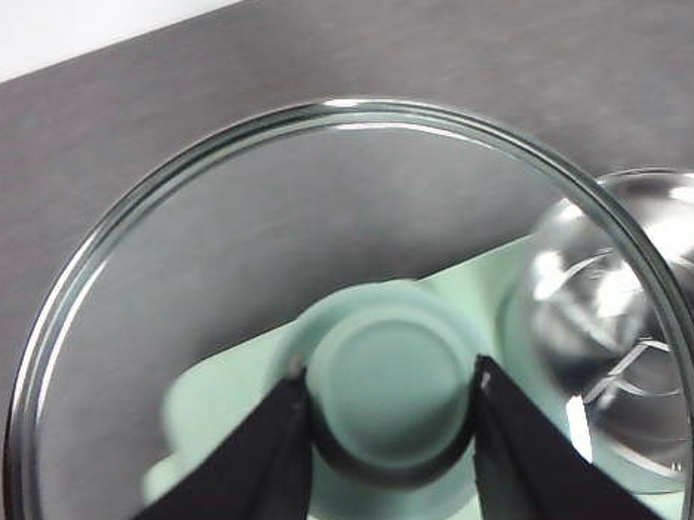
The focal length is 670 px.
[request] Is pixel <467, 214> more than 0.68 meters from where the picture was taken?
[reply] No
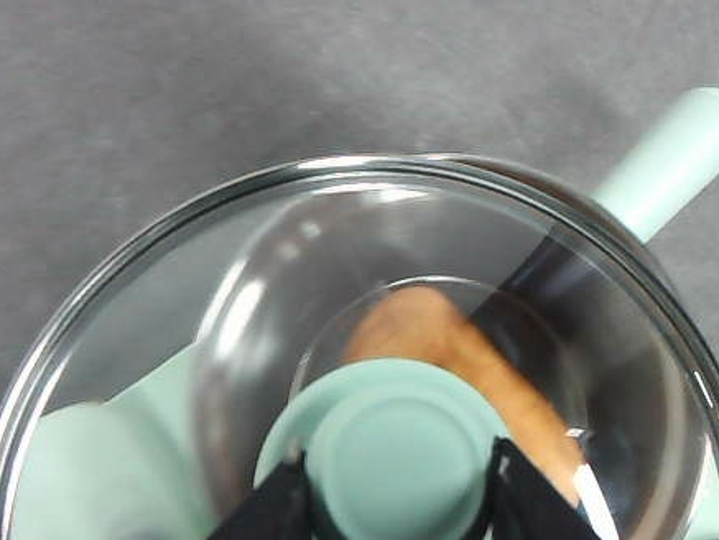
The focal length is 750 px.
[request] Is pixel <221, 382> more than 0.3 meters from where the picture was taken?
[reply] No
